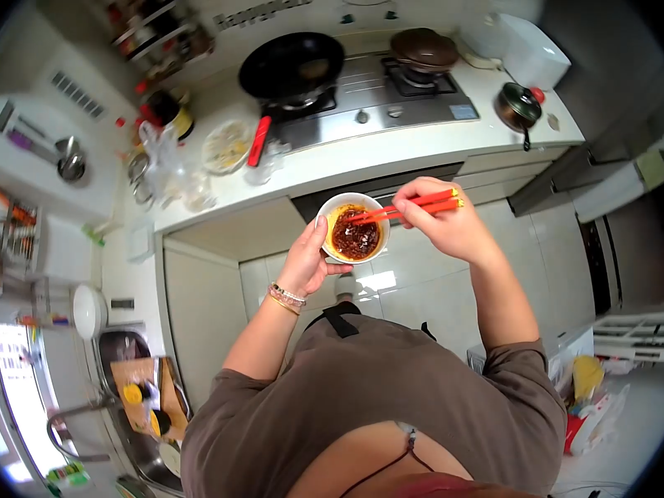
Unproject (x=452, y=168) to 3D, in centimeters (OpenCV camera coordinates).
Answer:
(41.5, -27.3, 77.8)

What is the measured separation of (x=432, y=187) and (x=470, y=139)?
0.560 m

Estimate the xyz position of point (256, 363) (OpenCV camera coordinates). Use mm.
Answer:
(-115, 177, 354)

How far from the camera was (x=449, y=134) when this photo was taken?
64.1 cm

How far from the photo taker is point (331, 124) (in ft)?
2.211

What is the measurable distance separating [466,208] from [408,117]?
0.556m

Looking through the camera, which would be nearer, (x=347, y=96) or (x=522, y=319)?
(x=522, y=319)

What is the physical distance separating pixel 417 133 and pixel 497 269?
0.536 meters

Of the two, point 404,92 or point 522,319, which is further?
point 404,92

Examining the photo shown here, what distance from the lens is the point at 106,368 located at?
644 millimetres

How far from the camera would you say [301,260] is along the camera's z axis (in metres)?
0.371

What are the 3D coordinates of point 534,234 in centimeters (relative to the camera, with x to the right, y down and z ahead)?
(134.2, -8.7, 129.4)

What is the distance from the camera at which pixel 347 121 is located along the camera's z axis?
0.667 metres

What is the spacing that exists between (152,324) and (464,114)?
1.182 m

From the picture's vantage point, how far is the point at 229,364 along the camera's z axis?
0.356 metres

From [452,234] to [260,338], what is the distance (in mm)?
301

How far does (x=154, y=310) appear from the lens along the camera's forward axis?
63.4cm

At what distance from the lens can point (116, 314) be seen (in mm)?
638

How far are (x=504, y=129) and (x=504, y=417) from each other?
82.7cm

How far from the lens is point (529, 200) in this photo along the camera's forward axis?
118.3 centimetres
